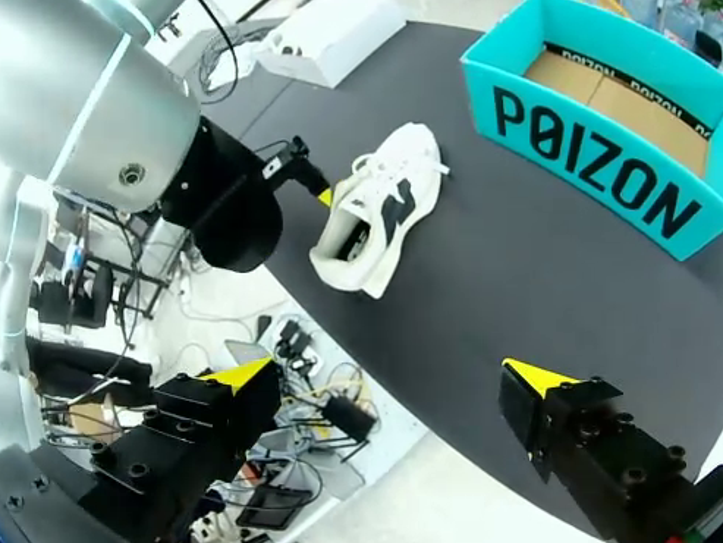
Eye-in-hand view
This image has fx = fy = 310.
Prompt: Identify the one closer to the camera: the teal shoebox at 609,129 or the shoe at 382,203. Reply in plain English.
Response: the teal shoebox

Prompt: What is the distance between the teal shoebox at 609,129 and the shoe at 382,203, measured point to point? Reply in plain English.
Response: Around 29.7 cm.

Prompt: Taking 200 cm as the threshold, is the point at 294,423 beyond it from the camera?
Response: No.

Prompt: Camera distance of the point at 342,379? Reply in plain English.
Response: 114.3 cm from the camera.

